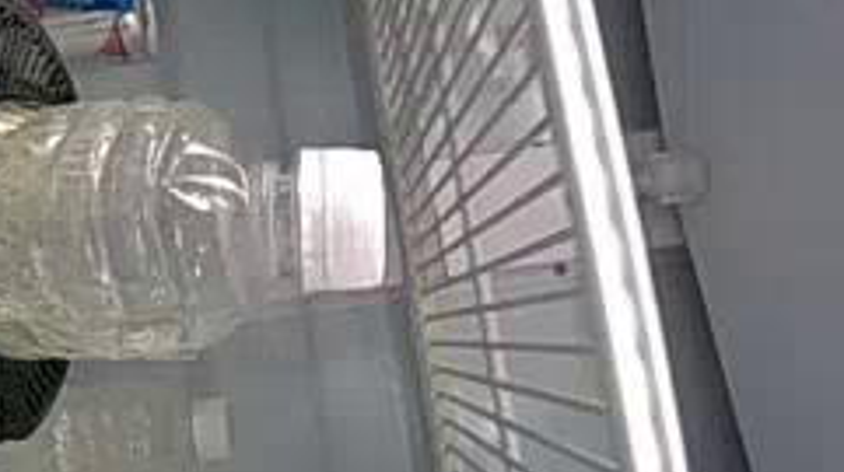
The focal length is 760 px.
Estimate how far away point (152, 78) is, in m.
0.56
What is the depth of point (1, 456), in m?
0.35
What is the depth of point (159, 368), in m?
0.53
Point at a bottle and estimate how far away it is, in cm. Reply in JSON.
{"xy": [75, 229], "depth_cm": 13.7}
